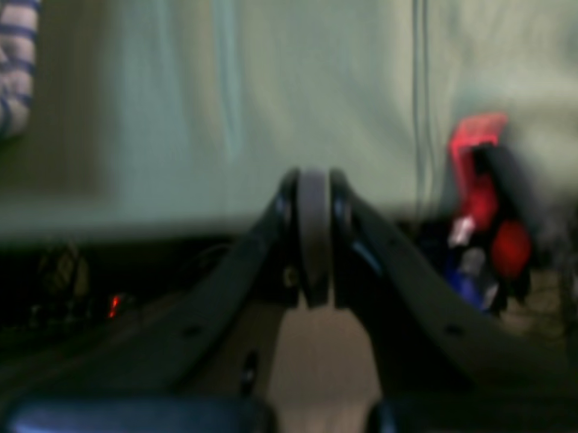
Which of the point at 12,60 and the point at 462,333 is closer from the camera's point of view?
the point at 462,333

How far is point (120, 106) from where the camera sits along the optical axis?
17.9cm

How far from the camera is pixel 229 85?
179mm

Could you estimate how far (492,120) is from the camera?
17.1 cm

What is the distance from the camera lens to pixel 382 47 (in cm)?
17.7

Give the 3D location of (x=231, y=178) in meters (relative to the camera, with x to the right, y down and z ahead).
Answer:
(-0.029, -0.019, 0.175)

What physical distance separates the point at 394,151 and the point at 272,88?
0.073 m

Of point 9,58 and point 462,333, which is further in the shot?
point 9,58

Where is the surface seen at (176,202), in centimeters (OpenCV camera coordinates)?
(-5.6, -0.7, 17.5)

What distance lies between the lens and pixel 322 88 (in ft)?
0.581

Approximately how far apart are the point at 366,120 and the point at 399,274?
0.409 ft

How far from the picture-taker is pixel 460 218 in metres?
0.170

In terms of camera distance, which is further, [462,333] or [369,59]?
[369,59]

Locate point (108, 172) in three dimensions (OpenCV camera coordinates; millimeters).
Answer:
(-90, -22, 177)

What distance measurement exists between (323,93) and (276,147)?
0.039 metres

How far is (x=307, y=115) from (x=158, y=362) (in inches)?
5.81

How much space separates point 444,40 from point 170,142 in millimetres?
159

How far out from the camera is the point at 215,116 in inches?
6.99

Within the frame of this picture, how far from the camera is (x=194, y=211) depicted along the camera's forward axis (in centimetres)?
17.5

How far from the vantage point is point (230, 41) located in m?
0.181

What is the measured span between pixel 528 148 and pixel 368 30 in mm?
110
